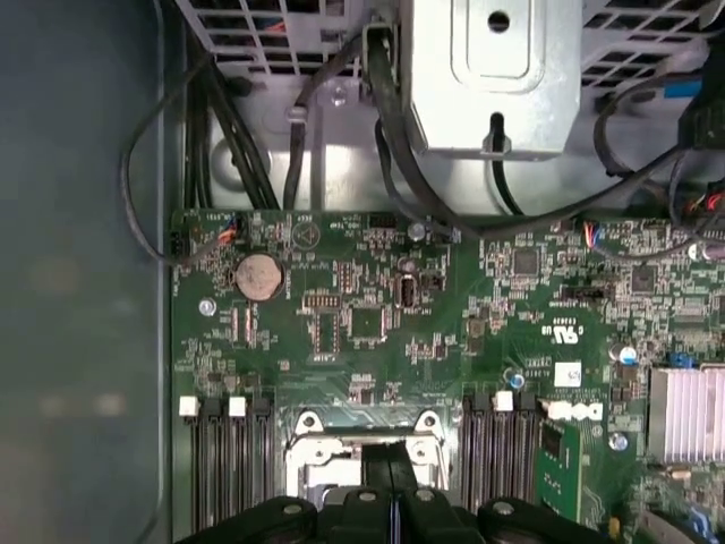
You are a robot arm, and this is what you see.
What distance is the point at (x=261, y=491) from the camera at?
20.4 cm
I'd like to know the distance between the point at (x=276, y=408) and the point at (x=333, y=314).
5.1 cm
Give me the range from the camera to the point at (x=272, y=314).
20.5 cm
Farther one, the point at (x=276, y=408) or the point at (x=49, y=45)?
the point at (x=276, y=408)
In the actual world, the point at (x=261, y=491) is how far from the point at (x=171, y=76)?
18.9 cm
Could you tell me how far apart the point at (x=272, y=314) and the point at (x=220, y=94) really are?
10.3 cm
